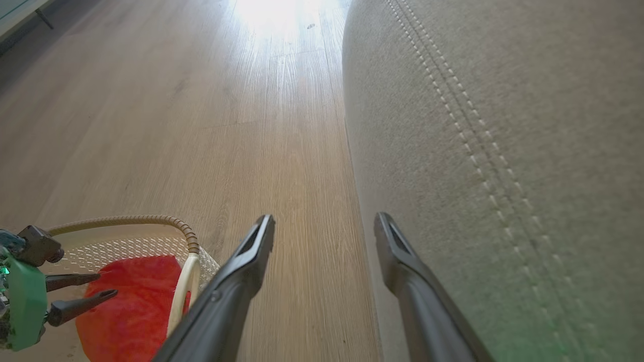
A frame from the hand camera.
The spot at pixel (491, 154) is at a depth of 102 millimeters.
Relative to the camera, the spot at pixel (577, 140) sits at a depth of 85 millimeters.
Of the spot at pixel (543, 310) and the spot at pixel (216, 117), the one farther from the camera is the spot at pixel (216, 117).
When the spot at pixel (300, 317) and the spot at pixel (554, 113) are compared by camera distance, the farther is the spot at pixel (300, 317).
